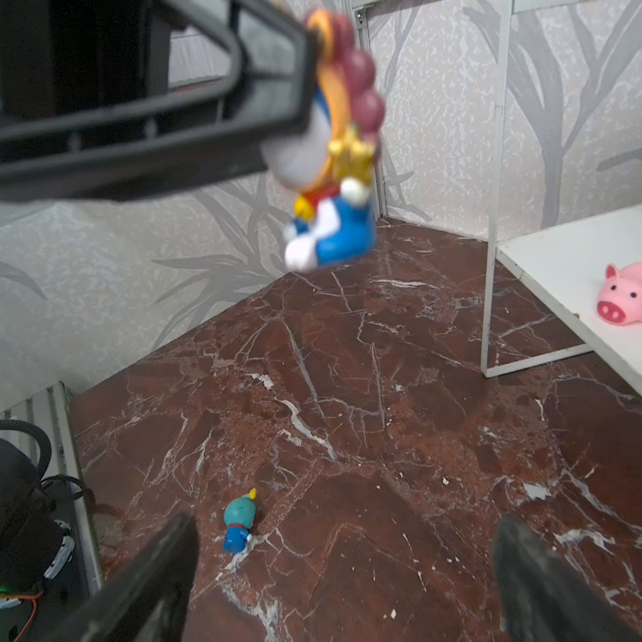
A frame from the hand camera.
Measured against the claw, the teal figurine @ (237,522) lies left.
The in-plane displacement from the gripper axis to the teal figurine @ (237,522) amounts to 92 millimetres left and 218 millimetres down.
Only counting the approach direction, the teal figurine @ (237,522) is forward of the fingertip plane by 162 millimetres.
